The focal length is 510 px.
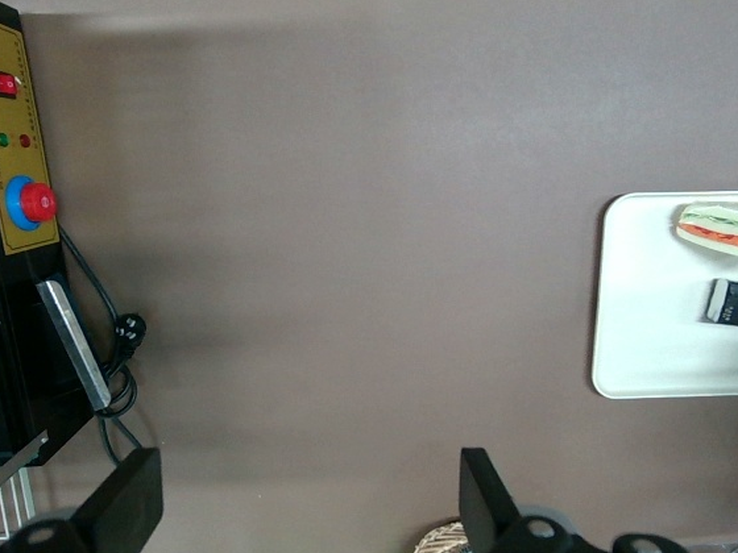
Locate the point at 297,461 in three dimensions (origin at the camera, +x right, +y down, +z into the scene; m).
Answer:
(-0.091, 0.235, 0.648)

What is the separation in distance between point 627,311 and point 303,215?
0.398 meters

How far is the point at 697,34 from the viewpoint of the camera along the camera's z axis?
541 mm

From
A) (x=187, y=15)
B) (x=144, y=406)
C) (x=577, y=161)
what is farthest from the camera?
(x=144, y=406)

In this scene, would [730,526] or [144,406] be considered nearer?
[144,406]

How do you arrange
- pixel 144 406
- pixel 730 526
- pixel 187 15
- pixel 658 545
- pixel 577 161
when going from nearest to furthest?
pixel 658 545, pixel 187 15, pixel 577 161, pixel 144 406, pixel 730 526

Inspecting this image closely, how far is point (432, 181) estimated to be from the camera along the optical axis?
57.1 cm

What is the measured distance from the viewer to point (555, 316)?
61.0cm

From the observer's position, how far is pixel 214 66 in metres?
0.541

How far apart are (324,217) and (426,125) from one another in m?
0.151

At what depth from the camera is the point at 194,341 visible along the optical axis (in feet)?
1.999

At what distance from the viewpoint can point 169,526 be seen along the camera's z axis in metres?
0.690

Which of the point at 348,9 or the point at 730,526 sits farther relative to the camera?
the point at 730,526

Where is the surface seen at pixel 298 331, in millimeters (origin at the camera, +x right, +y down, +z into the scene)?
(-84, 65, 608)

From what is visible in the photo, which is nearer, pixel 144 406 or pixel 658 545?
pixel 658 545

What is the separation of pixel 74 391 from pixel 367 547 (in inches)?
16.31

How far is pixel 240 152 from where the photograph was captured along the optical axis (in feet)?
1.836

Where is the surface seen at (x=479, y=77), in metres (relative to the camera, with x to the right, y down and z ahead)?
(0.118, -0.215, 0.547)

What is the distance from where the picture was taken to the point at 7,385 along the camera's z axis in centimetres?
46.4

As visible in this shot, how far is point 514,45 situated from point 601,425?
466 millimetres

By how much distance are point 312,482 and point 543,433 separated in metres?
0.299

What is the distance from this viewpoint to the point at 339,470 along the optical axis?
652mm

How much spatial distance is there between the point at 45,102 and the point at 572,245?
60.3cm
